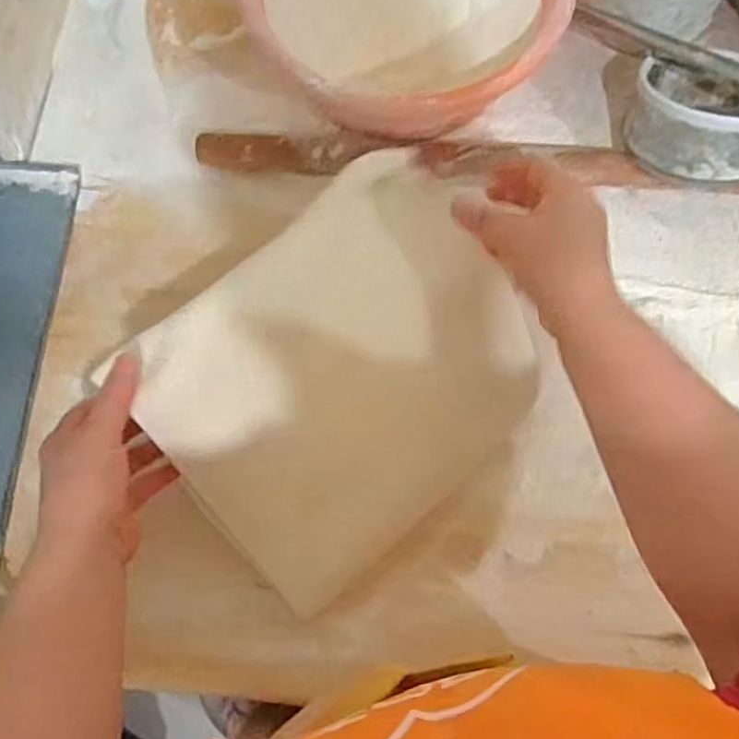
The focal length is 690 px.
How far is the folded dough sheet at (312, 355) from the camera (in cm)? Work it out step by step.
Edge pixels: (194, 499), (491, 259)
True size ≈ 28.6 cm
Size in the image = √((491 - 194)² + (499 - 259)²) = 382 px
Depth = focal length × true size / size in the image = 690 × 28.6 / 382 = 51.7 cm
